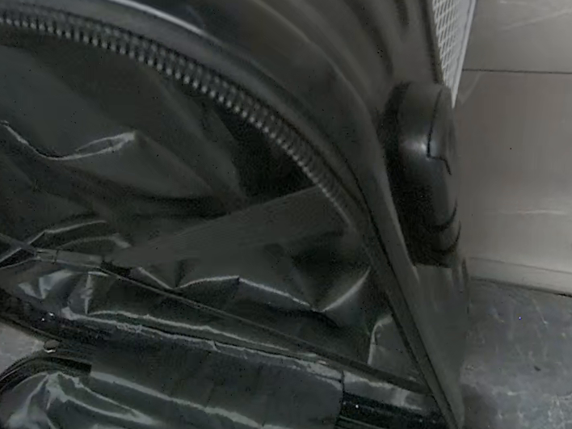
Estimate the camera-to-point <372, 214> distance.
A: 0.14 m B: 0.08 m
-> A
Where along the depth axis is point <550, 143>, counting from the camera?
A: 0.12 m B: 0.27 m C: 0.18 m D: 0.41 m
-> D
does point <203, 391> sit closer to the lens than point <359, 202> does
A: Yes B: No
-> B
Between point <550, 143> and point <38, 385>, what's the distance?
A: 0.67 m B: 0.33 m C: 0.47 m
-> C
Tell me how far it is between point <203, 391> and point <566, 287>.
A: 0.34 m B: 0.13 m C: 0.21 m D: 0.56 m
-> A
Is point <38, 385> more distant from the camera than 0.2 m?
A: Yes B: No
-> A
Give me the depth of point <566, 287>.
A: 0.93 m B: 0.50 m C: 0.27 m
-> B
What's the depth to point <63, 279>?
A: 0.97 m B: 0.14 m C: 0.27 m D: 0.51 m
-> D
